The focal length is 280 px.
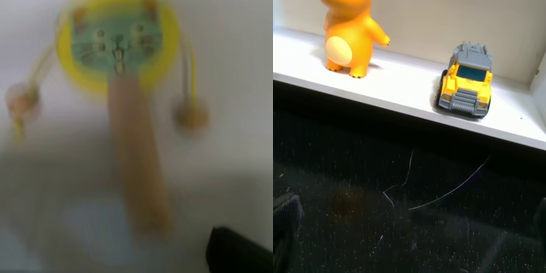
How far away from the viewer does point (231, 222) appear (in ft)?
0.386

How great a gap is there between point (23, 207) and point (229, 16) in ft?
0.403

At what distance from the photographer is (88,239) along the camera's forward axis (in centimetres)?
11.2

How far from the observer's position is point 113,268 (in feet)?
0.366

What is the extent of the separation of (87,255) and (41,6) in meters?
0.117

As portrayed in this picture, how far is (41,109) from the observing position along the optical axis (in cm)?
12.1

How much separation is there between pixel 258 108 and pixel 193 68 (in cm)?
3.1

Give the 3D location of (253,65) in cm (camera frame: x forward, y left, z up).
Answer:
(13.1, -4.8, 3.0)

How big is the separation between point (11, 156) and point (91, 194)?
0.129ft

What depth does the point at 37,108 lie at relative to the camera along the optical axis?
121 mm

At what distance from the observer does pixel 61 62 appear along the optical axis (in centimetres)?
12.2

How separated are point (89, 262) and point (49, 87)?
77 millimetres

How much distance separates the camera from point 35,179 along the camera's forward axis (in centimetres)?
11.5

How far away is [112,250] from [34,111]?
68 mm

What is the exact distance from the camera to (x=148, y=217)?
0.115 metres

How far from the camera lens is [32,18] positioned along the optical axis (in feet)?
0.425

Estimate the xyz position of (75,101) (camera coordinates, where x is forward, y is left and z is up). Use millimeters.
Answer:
(123, 27, 16)

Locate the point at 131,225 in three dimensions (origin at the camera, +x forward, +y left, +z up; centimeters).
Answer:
(11.4, 0.2, -3.6)
